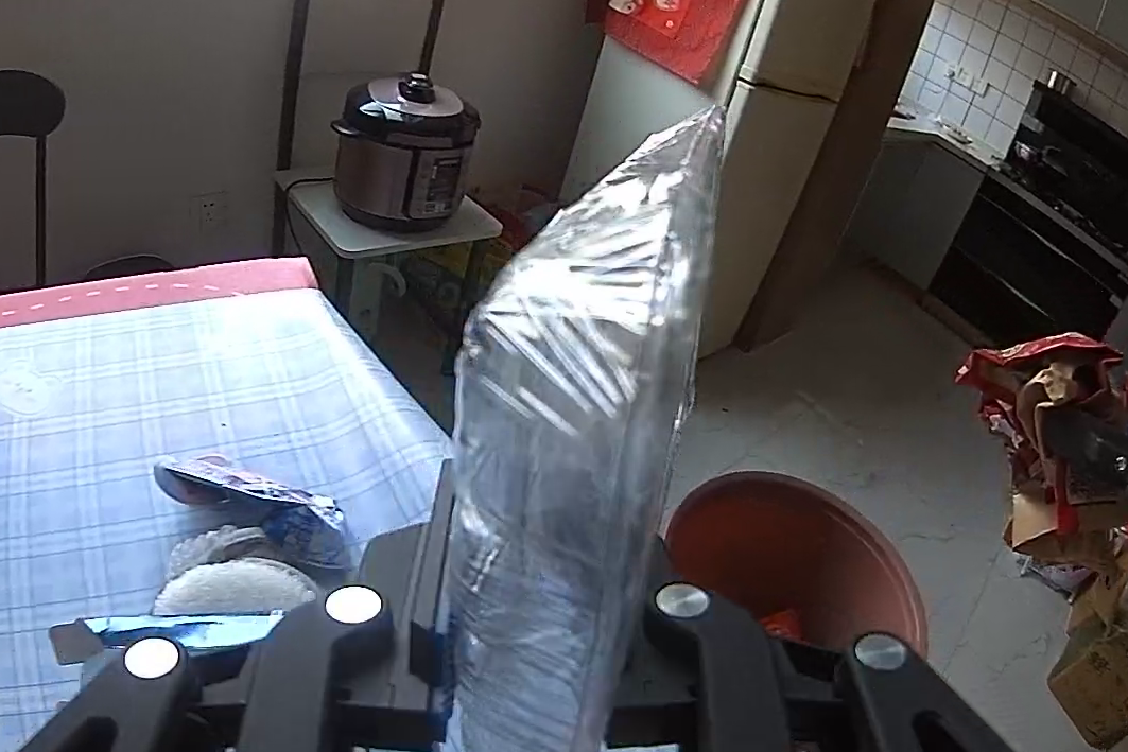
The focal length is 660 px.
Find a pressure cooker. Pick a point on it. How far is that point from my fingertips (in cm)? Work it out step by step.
Where the fingertips would meet: at (511, 492), depth ≈ 13.1 cm
Pressure cooker: at (405, 150), depth ≈ 117.2 cm
Forward = object depth - fingertip depth = 117.2 - 13.1 = 104.1 cm
Right of the fingertips ≈ -19.7 cm
Down from the fingertips ≈ -35.2 cm
Straight-line distance = sqrt(forward^2 + right^2 + down^2) = sqrt(104.1^2 + (-19.7)^2 + (-35.2)^2) = 111.6 cm
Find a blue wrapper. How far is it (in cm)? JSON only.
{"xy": [256, 487], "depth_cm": 31.6}
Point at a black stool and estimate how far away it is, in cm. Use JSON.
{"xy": [4, 106], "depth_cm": 79.6}
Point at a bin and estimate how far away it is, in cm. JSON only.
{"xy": [809, 549], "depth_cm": 54.7}
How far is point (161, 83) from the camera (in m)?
1.14
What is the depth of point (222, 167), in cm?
134.7
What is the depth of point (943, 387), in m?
2.23
